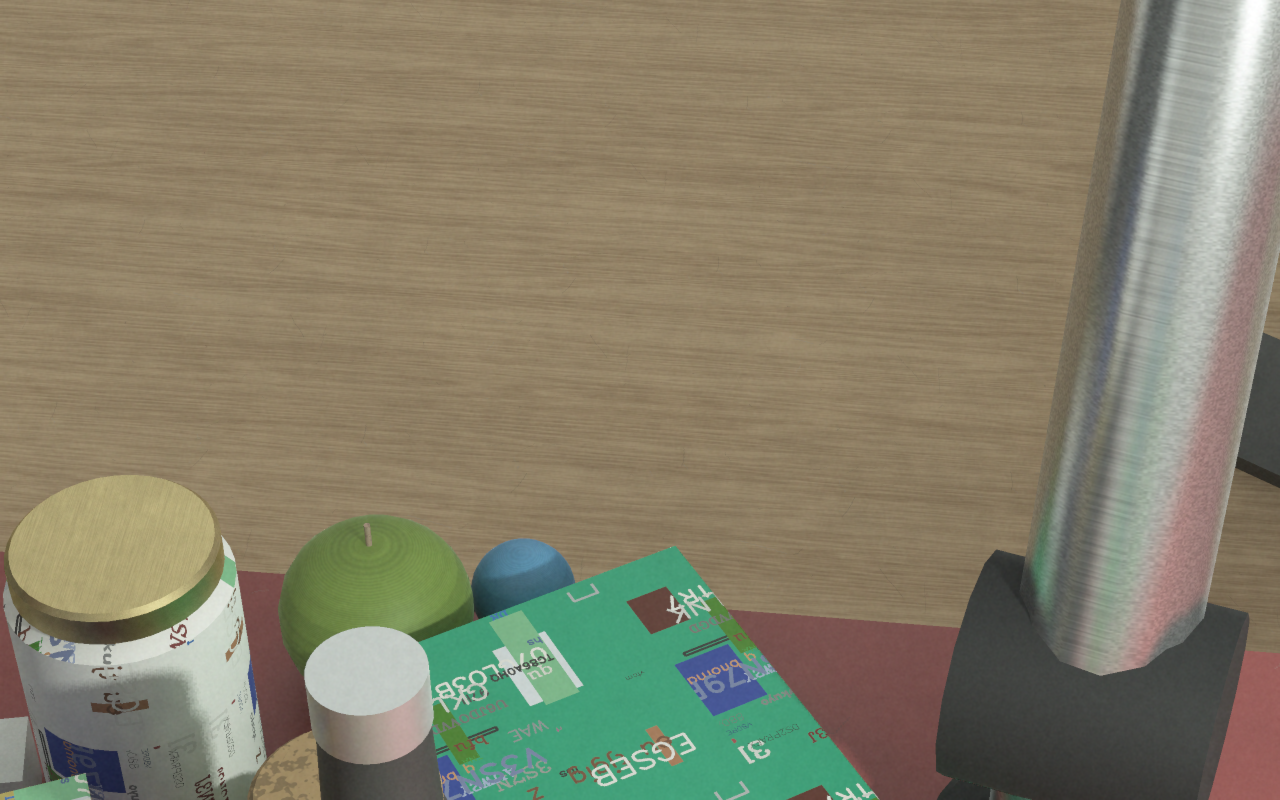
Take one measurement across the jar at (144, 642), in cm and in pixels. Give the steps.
Actual size ≈ 8.1 cm
Edge pixels: (17, 663), (245, 627)
Apparent size = √((245 − 17)² + (663 − 627)²) = 231 px
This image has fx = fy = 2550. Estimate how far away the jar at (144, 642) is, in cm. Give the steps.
Depth = focal length × actual size / apparent size = 2550 × 8.1 / 231 = 89.4 cm
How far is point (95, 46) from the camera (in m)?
2.938
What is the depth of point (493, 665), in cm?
95.4
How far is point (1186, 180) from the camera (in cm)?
75.9
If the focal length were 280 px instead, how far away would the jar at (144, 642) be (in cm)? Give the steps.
Depth = focal length × actual size / apparent size = 280 × 8.1 / 231 = 9.8 cm
